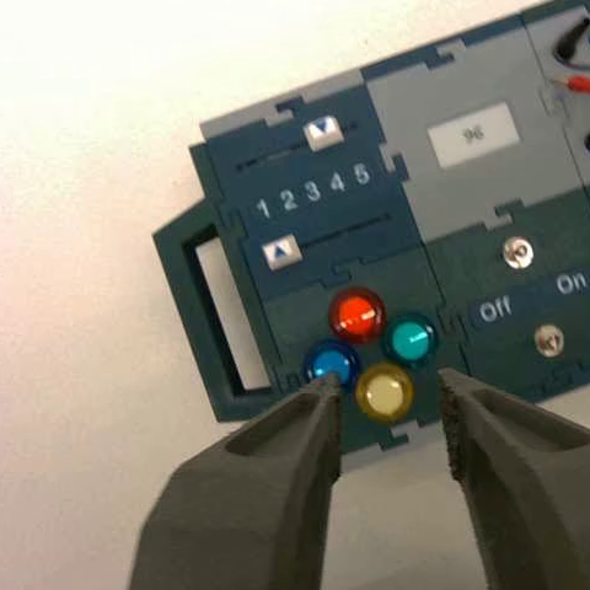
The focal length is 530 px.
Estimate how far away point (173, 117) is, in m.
0.398
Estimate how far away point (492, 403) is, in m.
0.111
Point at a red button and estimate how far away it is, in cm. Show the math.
Location: (355, 310)
Edge pixels: (329, 310), (384, 318)
Size in the image = sqrt((384 - 329)^2 + (318 - 310)^2) = 56 px
True size ≈ 3.1 cm
Distance from the camera = focal length * true size / size in the image = 530 * 3.1 / 56 = 29.3 cm
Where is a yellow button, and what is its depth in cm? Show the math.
Location: (385, 392)
Edge pixels: (365, 372), (406, 414)
Size in the image = sqrt((406 - 365)^2 + (414 - 372)^2) = 59 px
True size ≈ 3.4 cm
Distance from the camera = focal length * true size / size in the image = 530 * 3.4 / 59 = 30.5 cm
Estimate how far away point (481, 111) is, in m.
0.311
